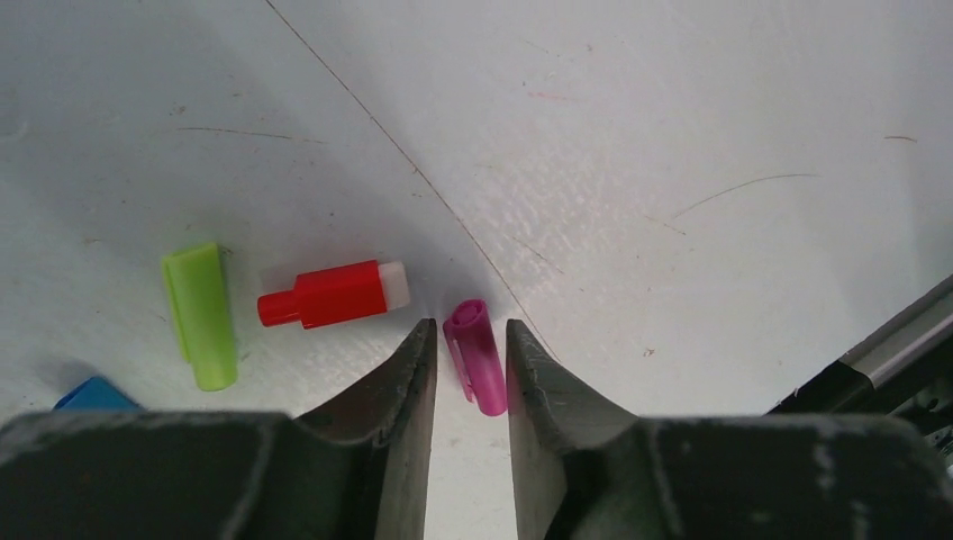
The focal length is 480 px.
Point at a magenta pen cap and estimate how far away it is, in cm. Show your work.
Location: (477, 367)
Edge pixels: (461, 302), (490, 417)
Apparent size = sqrt((490 - 461)^2 + (417 - 302)^2) = 119 px
Real size: about 4.0 cm
Distance from the camera = focal length * real size / apparent size = 480 * 4.0 / 119 = 16.1 cm
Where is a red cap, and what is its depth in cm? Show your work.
Location: (332, 295)
Edge pixels: (257, 311), (406, 281)
Apparent size = sqrt((406 - 257)^2 + (311 - 281)^2) = 152 px
Real size: about 4.1 cm
Distance from the camera = focal length * real size / apparent size = 480 * 4.1 / 152 = 12.9 cm
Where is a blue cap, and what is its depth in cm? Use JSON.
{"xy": [94, 394], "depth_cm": 13.2}
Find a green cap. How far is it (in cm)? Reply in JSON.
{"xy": [201, 315], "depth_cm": 12.7}
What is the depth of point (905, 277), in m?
0.201
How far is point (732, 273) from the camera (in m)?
0.178
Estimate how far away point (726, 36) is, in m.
0.143
